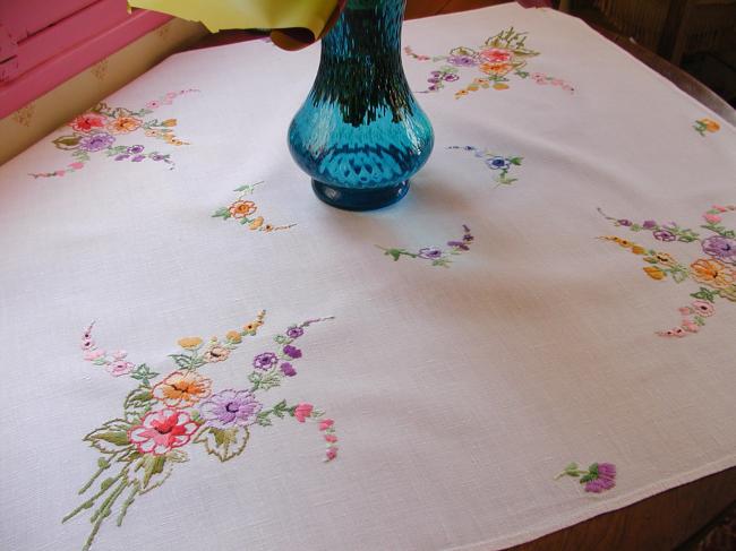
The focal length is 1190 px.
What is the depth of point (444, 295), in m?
0.918
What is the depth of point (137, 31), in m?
1.234
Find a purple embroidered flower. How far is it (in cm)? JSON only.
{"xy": [230, 409], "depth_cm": 82.7}
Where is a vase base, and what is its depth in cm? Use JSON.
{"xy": [359, 196], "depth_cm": 101.1}
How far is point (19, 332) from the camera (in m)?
0.882
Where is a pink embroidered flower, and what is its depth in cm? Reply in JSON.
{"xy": [162, 431], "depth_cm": 81.1}
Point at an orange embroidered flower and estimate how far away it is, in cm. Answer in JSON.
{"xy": [182, 388], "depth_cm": 84.2}
